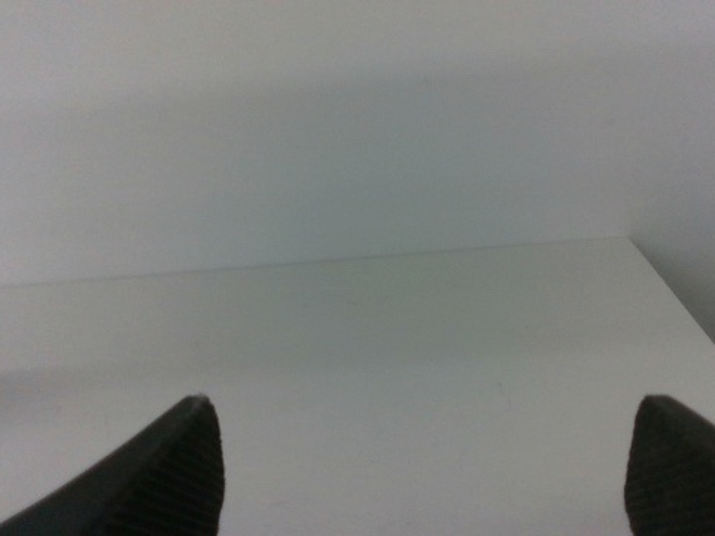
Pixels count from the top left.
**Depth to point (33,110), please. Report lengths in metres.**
0.62 metres

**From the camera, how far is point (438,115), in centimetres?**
60 centimetres

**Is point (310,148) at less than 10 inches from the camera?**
no

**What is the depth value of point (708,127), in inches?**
24 inches

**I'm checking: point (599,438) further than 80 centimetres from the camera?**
no

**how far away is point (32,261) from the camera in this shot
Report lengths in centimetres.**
69 centimetres

